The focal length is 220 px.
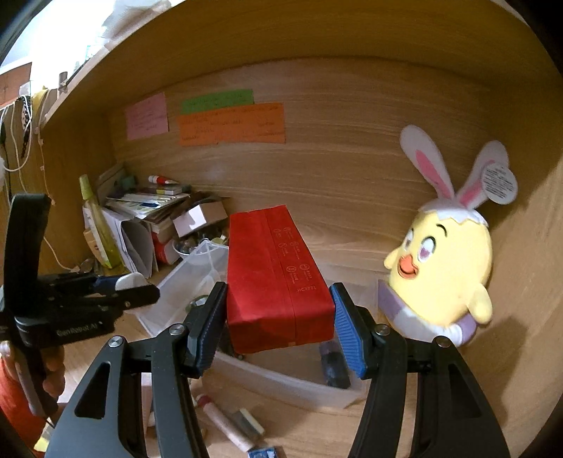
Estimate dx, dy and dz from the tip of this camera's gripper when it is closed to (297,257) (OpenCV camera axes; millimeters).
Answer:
(12, -22, 5)

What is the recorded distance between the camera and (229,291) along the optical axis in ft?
0.362

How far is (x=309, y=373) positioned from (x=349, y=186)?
26.1cm

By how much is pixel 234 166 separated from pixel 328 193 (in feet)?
0.534

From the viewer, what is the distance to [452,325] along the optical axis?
0.162 meters

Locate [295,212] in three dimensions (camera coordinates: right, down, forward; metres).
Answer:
(0.030, -0.036, 0.361)

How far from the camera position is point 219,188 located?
38.6cm

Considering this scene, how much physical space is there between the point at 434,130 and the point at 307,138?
18.8 cm

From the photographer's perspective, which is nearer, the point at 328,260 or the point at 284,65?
the point at 284,65

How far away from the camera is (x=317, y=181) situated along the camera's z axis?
322 millimetres

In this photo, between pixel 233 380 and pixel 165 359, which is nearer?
pixel 165 359

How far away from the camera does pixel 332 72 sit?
9.03 inches

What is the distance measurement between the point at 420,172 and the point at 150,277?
1.602ft

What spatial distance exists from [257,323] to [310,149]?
27.0 cm

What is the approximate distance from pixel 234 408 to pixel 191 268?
0.201m

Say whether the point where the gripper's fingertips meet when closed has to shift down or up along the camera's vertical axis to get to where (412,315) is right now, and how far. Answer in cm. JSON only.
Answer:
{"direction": "down", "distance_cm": 4.8}

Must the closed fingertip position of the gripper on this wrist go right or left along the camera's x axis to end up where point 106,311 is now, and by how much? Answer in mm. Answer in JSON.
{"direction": "left", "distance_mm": 124}

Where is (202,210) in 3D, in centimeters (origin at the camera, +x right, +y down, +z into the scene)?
(-12.1, -3.8, 33.9)

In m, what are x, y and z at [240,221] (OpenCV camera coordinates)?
(-0.030, -0.010, 0.174)

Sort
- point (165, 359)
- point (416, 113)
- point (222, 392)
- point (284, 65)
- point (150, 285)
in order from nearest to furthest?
point (165, 359) < point (150, 285) < point (222, 392) < point (416, 113) < point (284, 65)

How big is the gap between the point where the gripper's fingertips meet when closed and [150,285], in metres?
0.127

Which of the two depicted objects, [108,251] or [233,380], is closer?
[233,380]

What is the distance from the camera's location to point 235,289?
11.1 cm

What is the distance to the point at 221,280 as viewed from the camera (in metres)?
0.353

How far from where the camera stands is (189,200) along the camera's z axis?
13.67 inches

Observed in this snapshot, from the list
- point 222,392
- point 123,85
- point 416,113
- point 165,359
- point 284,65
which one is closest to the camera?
point 165,359

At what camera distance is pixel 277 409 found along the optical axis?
0.180m
